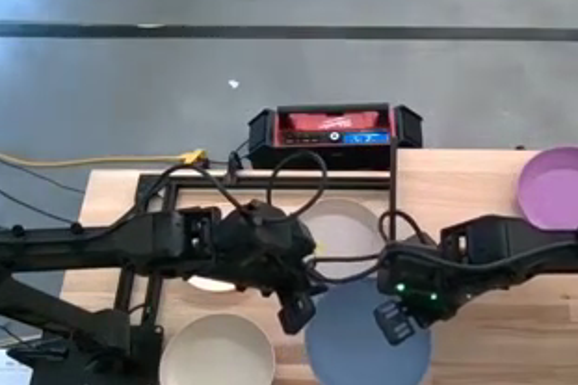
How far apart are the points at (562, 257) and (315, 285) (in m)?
0.353
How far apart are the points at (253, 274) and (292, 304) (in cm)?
6.3
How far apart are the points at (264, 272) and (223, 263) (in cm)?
6.2
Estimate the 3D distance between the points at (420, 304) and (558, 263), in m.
0.211
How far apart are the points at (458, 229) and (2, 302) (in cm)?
56.4
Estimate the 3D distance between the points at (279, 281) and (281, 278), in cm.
0.6
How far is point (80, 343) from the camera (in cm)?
88.5
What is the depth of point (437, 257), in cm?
67.7
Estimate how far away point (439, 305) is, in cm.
76.3
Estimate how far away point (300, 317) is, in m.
0.763
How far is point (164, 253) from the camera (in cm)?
67.3
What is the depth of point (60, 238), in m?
0.669
